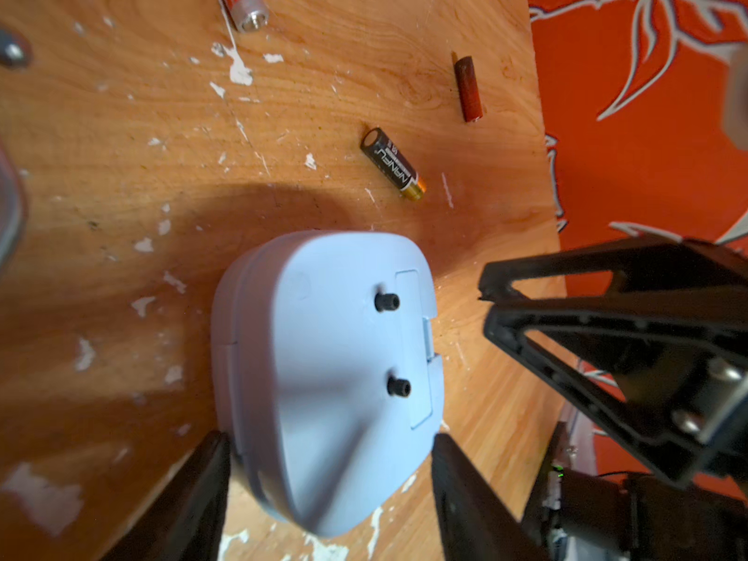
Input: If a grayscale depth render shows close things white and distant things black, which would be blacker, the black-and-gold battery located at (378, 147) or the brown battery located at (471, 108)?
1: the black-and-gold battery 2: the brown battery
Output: 2
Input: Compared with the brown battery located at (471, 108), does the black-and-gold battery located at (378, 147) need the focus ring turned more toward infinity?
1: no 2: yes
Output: 1
